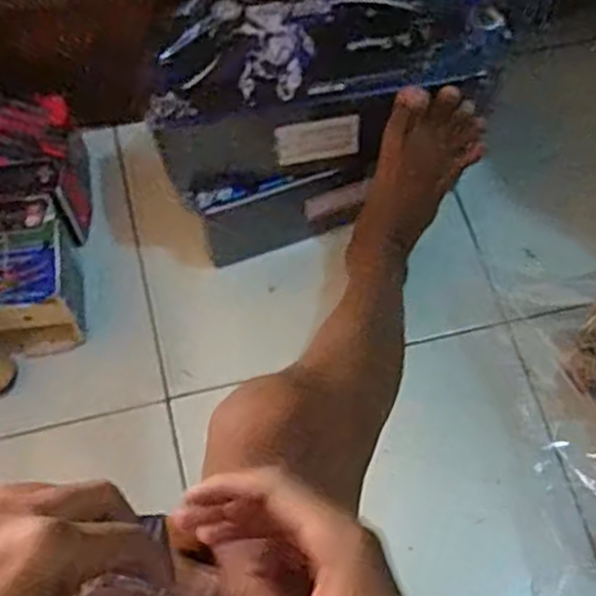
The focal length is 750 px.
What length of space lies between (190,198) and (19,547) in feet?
2.008

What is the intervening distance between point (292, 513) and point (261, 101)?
0.510 meters

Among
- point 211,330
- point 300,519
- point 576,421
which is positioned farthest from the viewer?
point 211,330

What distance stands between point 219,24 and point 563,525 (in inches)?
24.12

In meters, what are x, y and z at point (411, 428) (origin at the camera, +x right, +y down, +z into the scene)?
(0.138, 0.158, 0.882)

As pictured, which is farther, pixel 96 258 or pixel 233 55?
pixel 96 258

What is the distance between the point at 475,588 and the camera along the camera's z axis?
30.45 inches

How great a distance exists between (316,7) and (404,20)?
0.297 ft

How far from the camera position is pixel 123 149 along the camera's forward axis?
0.981m

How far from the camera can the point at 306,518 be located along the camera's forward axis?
333mm

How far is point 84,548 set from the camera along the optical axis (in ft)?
0.928

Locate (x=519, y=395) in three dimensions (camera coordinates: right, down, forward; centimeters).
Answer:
(24.6, 10.8, 80.5)

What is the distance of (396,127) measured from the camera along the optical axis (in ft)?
2.477

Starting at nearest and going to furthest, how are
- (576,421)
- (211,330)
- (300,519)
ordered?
(300,519), (576,421), (211,330)

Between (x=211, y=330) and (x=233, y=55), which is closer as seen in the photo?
(x=233, y=55)

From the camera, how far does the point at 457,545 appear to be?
80.6cm

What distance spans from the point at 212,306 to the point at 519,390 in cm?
36.1

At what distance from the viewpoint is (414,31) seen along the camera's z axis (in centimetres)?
77.8

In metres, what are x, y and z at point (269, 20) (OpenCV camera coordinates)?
(-0.025, -0.268, 0.795)

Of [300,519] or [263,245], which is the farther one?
[263,245]

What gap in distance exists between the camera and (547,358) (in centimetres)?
79.0

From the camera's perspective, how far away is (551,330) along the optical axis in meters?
0.792

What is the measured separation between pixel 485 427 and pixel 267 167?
36.9cm
